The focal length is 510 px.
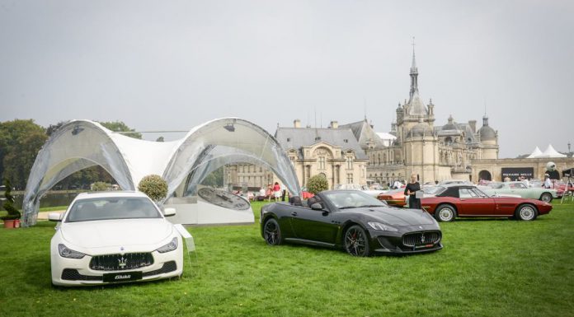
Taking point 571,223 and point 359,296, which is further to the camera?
point 571,223

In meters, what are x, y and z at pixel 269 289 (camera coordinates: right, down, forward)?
(-0.26, 1.92, 7.44)

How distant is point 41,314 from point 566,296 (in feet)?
21.9

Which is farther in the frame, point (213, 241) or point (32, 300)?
point (213, 241)

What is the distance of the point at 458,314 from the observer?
586 centimetres

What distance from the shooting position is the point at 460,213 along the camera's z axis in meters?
17.3

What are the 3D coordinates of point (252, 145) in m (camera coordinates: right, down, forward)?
(-1.41, -0.55, 20.97)

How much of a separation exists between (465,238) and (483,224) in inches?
162

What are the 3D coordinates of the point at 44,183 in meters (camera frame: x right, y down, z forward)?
(-10.12, 1.03, 21.20)

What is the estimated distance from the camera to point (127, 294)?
7.23 metres

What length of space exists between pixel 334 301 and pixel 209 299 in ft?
5.54

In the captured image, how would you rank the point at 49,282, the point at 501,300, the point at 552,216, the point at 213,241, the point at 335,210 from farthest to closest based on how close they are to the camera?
the point at 552,216 → the point at 213,241 → the point at 335,210 → the point at 49,282 → the point at 501,300

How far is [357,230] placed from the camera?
33.2ft

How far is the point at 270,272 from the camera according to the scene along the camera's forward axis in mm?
8742

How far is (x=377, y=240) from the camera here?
966 centimetres

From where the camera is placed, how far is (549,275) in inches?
310

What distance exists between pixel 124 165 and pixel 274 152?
5.85m

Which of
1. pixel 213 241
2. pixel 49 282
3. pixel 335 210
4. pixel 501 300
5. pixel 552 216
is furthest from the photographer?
pixel 552 216

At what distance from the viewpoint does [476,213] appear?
17219mm

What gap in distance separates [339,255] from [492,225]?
7.95 m

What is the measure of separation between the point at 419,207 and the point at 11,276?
37.7 ft

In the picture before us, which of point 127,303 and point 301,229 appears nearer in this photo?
point 127,303

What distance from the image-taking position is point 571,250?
33.5ft
